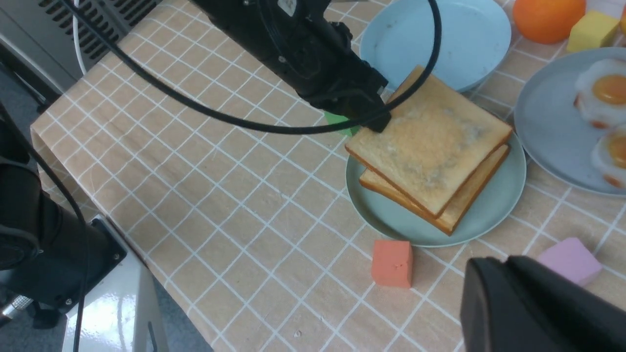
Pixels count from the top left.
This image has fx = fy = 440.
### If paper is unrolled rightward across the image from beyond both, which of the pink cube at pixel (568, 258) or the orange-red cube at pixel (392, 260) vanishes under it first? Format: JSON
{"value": "the orange-red cube"}

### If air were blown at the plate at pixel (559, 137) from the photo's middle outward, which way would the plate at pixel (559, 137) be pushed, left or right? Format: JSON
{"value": "right"}

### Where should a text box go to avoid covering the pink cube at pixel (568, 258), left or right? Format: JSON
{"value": "left"}

